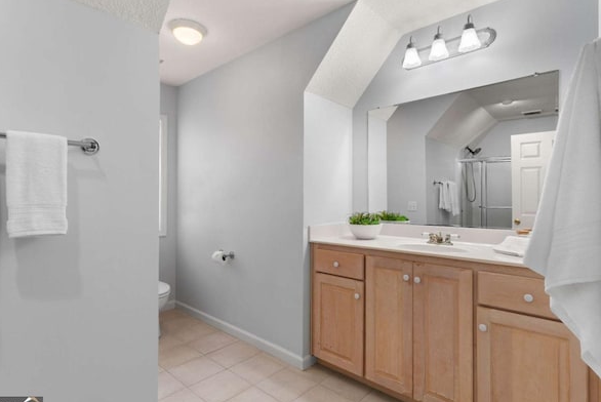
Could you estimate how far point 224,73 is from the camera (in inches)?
114

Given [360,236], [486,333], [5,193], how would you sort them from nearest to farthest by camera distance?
[5,193] → [486,333] → [360,236]

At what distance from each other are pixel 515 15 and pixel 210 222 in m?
2.78

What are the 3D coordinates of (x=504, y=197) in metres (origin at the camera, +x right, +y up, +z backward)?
(1.30, 0.02, -1.99)

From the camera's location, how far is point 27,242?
3.42 ft

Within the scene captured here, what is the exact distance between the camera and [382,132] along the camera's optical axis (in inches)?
100

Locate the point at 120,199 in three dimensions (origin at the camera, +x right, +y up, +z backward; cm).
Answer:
(-69, 1, -123)

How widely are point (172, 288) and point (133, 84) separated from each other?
2.73 m

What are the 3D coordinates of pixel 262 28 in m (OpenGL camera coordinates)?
(-0.28, 1.26, -2.29)

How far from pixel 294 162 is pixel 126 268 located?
1354 mm

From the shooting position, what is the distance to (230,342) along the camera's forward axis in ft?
8.77

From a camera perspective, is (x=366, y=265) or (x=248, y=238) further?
(x=248, y=238)

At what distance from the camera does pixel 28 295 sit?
104 centimetres

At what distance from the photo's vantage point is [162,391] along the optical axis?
6.51 ft

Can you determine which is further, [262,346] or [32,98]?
[262,346]

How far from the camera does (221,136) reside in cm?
291

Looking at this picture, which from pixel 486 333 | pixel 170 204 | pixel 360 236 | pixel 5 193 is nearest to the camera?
pixel 5 193

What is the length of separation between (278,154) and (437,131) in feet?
3.89

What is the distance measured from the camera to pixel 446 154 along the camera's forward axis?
7.39 ft

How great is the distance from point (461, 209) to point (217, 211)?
2.03 meters

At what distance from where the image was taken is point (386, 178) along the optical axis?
8.35 feet

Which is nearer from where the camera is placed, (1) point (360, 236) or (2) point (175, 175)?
(1) point (360, 236)

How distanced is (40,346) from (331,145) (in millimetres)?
2035
